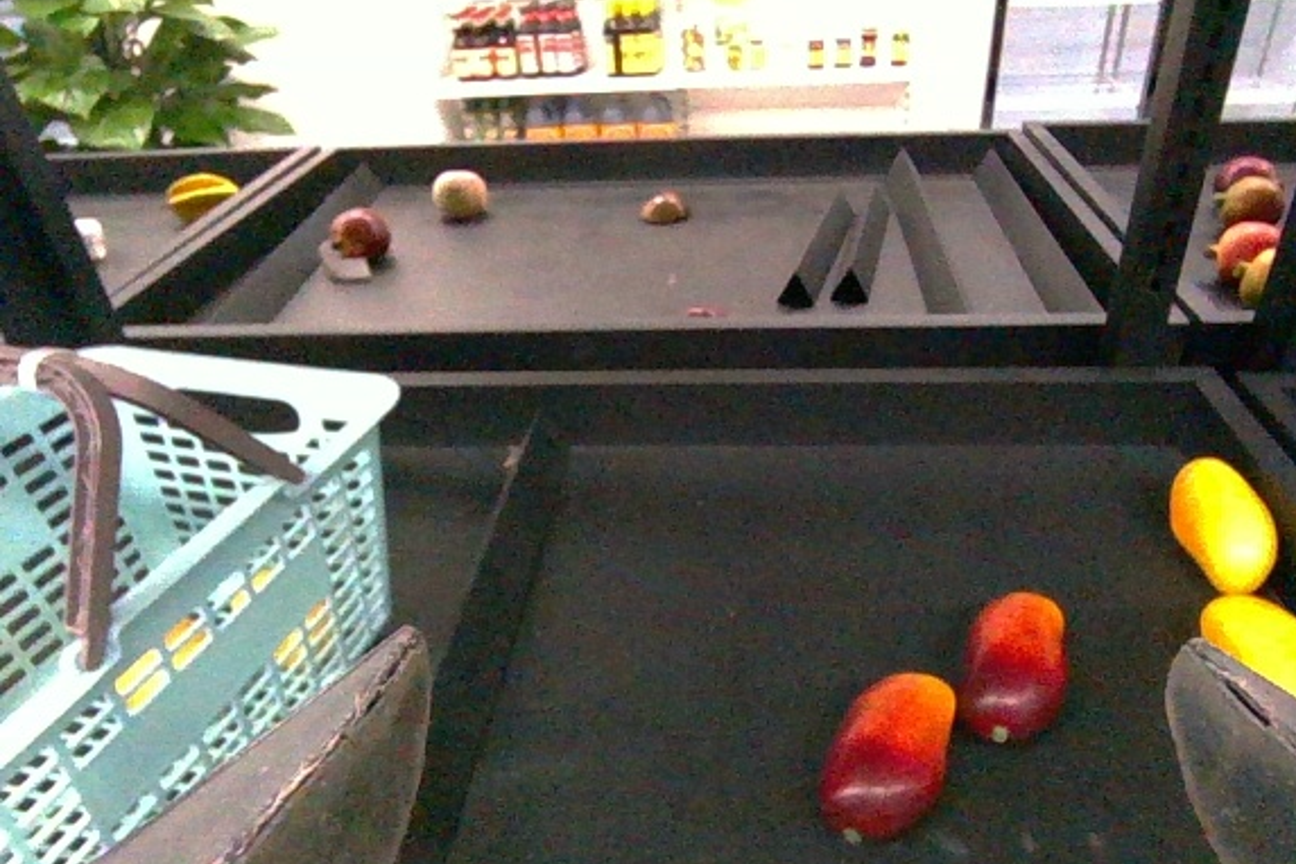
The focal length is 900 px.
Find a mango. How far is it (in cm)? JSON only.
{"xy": [1224, 523], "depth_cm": 66.6}
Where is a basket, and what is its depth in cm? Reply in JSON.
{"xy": [249, 591], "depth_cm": 46.0}
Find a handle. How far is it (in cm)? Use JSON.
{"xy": [68, 376], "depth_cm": 34.7}
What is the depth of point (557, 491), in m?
0.807
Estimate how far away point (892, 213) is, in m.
1.391
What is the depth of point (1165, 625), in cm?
64.7
